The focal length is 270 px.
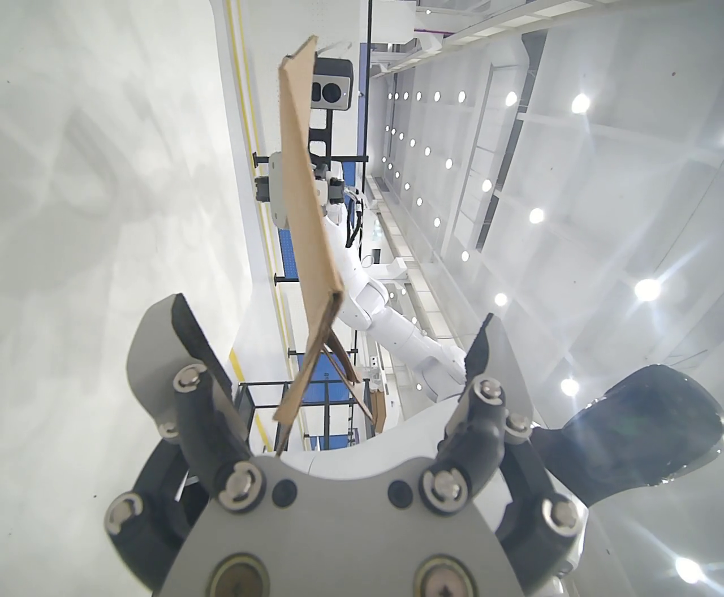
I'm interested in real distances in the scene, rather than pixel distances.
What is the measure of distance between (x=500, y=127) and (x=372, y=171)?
3540 mm

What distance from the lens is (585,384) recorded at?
136.61 inches

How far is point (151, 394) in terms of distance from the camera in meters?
0.08

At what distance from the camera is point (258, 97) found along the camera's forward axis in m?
2.48

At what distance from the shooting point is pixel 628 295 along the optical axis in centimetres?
297.9

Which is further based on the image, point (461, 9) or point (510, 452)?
point (461, 9)

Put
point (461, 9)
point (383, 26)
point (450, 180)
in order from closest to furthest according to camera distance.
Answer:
point (383, 26) → point (461, 9) → point (450, 180)

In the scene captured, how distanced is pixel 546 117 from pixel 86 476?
5.33 meters

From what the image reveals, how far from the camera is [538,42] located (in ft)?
11.82

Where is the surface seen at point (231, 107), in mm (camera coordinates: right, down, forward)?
(-924, -1578, 2103)

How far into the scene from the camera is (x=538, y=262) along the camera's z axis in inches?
157.37

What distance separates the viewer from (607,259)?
3.13 metres

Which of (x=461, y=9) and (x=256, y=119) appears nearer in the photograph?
(x=256, y=119)

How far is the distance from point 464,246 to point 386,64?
433.2 cm

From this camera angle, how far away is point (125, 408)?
0.26 metres

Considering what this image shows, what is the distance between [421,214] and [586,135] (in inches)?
145.19

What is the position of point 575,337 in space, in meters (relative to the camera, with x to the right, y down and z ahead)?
(3.157, 0.476, 3.585)
